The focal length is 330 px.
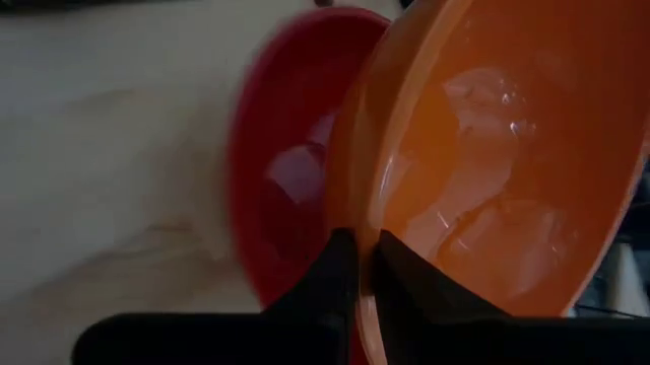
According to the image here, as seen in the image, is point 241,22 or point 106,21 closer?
point 106,21

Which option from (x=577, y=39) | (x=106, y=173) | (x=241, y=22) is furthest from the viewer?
(x=241, y=22)

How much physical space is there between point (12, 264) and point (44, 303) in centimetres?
2.7

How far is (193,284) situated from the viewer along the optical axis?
0.23 metres

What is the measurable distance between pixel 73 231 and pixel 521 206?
26.5cm

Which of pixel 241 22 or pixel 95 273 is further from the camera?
pixel 241 22

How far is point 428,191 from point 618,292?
38.88 inches

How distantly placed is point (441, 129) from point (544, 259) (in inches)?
4.03

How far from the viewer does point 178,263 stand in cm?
22.8

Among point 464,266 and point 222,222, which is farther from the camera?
point 222,222

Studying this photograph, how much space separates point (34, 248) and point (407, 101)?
0.21m

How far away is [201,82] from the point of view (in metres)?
0.26

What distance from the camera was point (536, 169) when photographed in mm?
192

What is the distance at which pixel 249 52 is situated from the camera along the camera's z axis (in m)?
0.30

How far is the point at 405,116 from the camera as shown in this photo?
0.09 meters

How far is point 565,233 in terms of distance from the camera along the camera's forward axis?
0.19m

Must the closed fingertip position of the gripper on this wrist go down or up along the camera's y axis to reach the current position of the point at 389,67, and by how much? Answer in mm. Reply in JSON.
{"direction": "up", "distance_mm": 54}

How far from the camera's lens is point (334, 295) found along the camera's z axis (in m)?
0.06

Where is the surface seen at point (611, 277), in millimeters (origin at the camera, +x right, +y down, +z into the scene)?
(744, 244, 848)

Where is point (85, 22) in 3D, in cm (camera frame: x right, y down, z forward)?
(-16.1, -10.8, 21.8)

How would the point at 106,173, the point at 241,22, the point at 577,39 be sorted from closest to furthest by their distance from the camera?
the point at 577,39 < the point at 106,173 < the point at 241,22

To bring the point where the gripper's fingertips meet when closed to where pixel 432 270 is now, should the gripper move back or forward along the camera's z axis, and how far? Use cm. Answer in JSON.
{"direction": "back", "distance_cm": 3.6}

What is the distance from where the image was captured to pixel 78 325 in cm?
18.7

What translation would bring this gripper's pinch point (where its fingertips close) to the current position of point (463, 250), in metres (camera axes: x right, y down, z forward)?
(0.064, 0.018, 0.070)

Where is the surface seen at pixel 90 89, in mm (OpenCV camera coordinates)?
(-154, -61, 213)

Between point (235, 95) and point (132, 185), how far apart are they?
0.361 ft

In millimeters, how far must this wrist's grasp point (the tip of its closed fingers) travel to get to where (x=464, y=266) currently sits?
97
